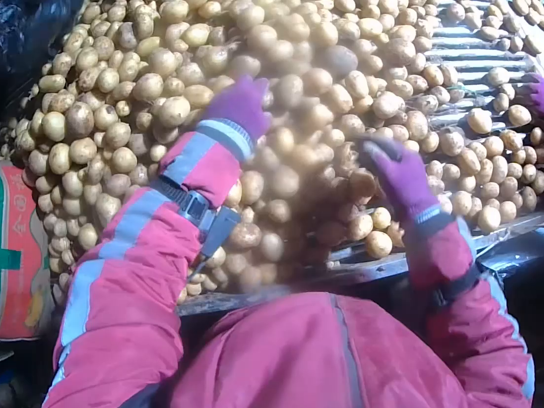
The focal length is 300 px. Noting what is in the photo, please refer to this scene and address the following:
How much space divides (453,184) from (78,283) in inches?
23.07

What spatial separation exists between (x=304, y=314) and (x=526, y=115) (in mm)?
639

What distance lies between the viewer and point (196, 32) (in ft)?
1.636

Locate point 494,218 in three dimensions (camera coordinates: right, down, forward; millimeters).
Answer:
(416, 21, 458)

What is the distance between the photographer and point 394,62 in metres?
0.509

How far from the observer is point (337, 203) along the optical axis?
1.665ft

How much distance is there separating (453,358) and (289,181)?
359 millimetres

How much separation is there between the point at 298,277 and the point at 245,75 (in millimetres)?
360

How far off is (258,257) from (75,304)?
1.132 feet

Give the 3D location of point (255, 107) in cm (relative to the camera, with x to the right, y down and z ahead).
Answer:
(-2.6, -14.5, 43.8)

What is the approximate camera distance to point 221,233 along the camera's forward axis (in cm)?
37.6

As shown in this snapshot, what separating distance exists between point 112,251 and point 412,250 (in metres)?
0.350

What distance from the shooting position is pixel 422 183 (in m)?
0.348

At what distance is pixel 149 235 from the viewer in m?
0.298

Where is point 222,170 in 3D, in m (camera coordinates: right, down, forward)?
(-0.060, -0.041, 0.369)

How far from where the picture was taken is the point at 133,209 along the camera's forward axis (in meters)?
0.308

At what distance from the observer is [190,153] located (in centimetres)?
34.0

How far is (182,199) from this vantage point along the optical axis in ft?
1.121
